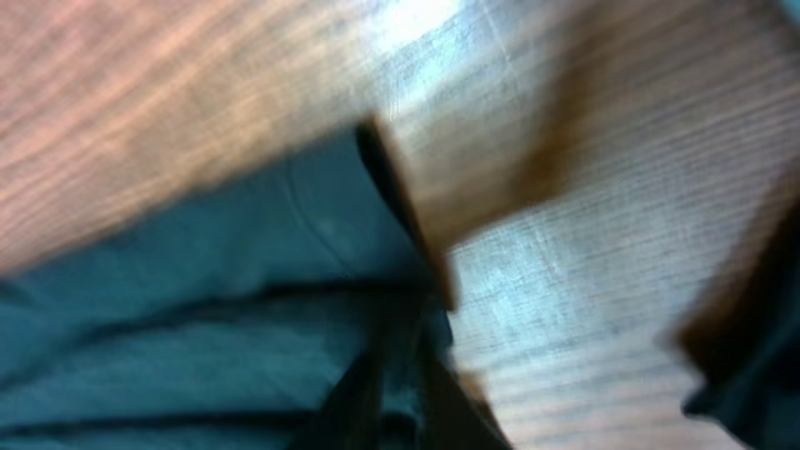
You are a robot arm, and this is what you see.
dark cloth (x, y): x=188, y=311
